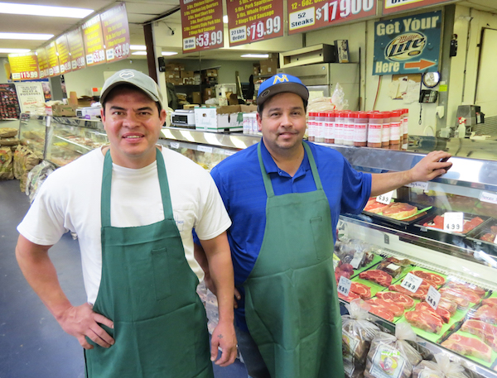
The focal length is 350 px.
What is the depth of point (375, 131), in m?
1.992
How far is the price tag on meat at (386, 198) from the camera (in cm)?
251.0
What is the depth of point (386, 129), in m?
1.998
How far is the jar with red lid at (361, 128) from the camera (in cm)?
204.7
